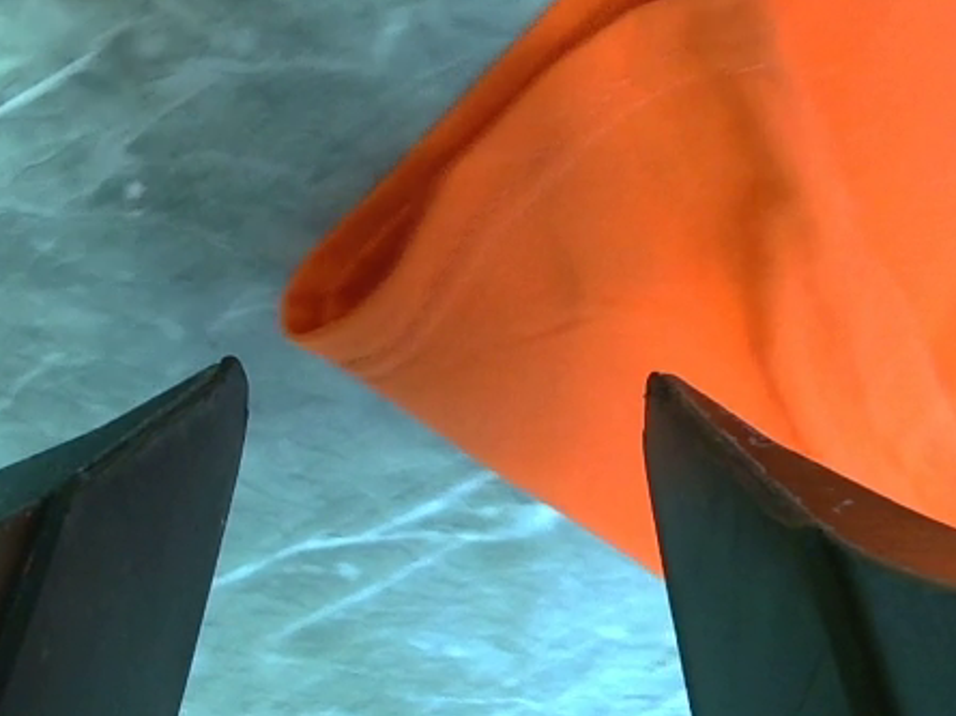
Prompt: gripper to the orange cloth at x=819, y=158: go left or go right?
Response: Confirmed: right.

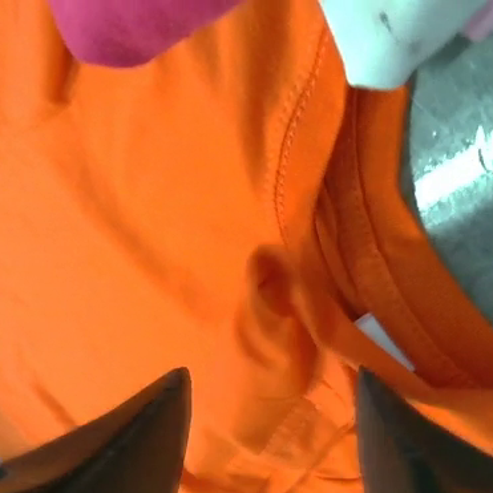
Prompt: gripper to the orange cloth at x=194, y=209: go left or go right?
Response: Confirmed: left.

